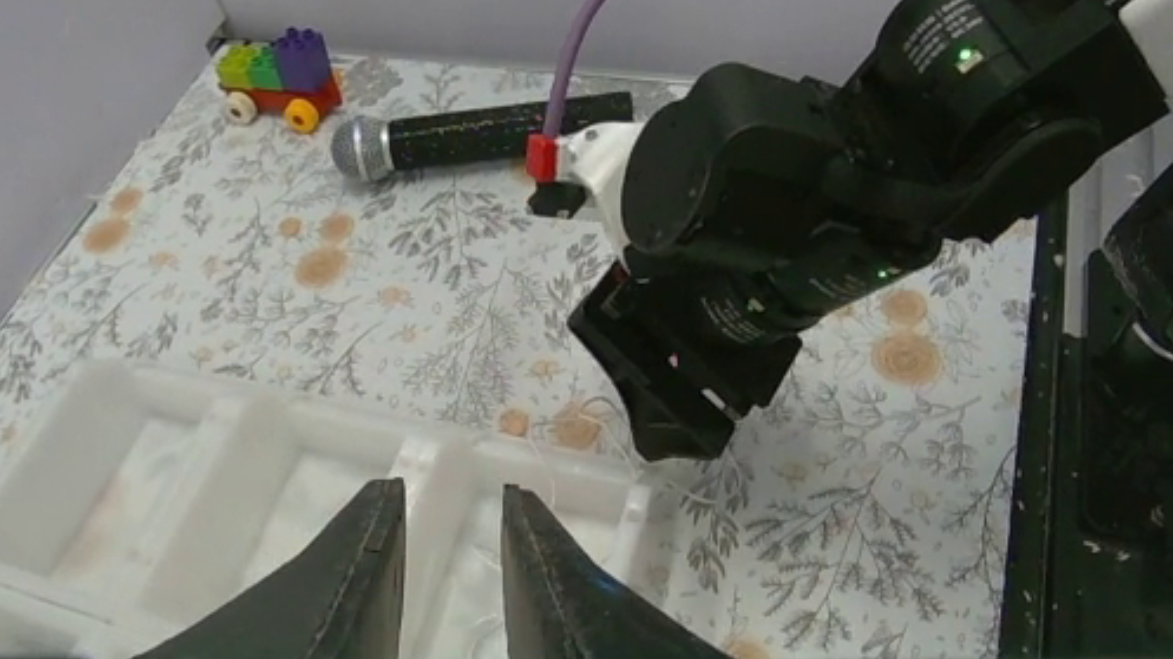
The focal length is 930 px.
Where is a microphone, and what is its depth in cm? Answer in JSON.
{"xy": [371, 147], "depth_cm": 70.1}
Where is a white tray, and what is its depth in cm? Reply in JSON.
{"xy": [166, 525], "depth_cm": 49.0}
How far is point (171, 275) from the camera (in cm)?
71.9
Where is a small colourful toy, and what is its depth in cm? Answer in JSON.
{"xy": [282, 76], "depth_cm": 76.7}
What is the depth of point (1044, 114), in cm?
29.9
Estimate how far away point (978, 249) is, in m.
0.59
